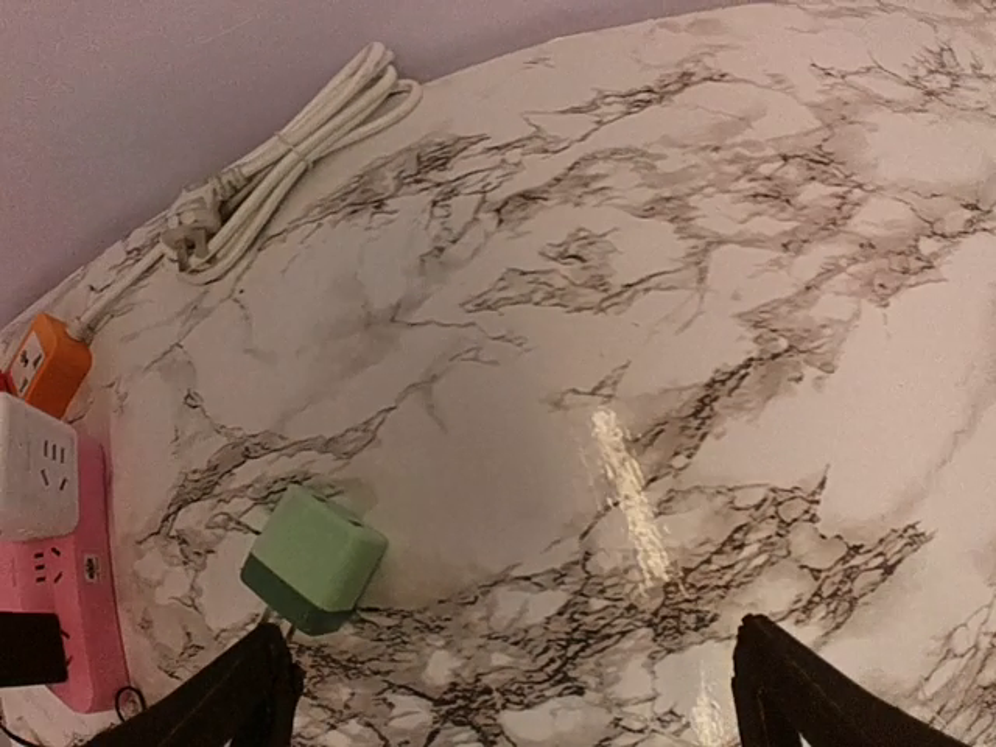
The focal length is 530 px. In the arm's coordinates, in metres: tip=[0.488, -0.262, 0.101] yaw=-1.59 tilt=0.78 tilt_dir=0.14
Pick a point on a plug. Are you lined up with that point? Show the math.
Plug: at (50, 366)
Spot straight below the gripper: (551, 613)
Gap right in the picture ≈ -0.287 m
Gap up in the picture ≈ 0.109 m
Picture right, in the arm's axes = (cos(yaw), sin(yaw)) = (cos(-1.59), sin(-1.59)) = (-0.019, -1.000)
Picture up, in the arm's axes = (-sin(yaw), cos(yaw)) = (1.000, -0.019)
Move = gap right * picture right + gap up * picture up = -0.287 * (-0.019, -1.000) + 0.109 * (1.000, -0.019) = (0.114, 0.285) m
New position = tip + move = (0.488, -0.262) + (0.114, 0.285) = (0.602, 0.023) m
Distance to move = sqrt(0.114^2 + 0.285^2) = 0.307 m
Lined up (within 0.02 m)? 0.307 >= 0.02, so no
